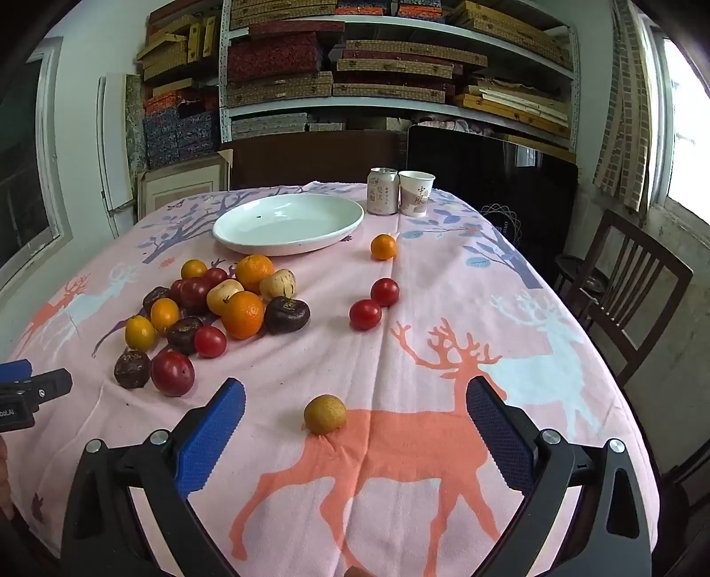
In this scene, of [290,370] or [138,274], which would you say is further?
[138,274]

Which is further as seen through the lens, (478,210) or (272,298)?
(478,210)

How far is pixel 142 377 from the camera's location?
7.43 inches

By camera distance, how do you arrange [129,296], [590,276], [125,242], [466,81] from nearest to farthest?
1. [129,296]
2. [125,242]
3. [590,276]
4. [466,81]

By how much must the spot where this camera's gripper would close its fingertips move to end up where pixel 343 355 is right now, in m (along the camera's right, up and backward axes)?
(-0.012, -0.010, -0.107)

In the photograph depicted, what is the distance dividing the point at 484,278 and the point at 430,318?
0.119 meters

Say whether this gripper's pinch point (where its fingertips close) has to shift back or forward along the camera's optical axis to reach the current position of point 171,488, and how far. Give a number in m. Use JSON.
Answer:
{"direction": "back", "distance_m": 0.087}

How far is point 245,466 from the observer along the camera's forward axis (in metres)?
0.149

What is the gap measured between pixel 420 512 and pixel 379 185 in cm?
51.1

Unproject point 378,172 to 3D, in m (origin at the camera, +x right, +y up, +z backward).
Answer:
(0.042, 0.252, -0.488)

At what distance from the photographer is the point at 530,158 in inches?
39.06

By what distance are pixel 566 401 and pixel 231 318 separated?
0.314 metres

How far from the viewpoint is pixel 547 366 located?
0.700 ft

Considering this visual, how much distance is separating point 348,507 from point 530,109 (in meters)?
1.626

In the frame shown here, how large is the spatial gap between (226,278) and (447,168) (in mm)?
1124

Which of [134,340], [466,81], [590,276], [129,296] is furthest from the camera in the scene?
[466,81]

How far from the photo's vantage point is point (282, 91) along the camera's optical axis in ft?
3.173

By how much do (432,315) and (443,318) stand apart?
12 millimetres

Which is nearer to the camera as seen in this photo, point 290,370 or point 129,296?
point 290,370

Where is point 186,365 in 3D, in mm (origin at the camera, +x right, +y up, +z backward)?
(-139, -51, -188)

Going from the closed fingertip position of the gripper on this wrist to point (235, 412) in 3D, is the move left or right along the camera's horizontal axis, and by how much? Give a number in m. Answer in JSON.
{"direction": "left", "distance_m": 0.050}

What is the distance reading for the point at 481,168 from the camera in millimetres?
1060

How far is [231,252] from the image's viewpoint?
1.294 feet

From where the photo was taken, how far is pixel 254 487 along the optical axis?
138mm

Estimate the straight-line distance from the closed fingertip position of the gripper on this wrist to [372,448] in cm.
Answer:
7.4

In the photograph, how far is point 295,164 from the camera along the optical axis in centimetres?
117.7

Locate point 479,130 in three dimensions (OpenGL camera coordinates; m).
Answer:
(0.655, 0.922, -1.145)
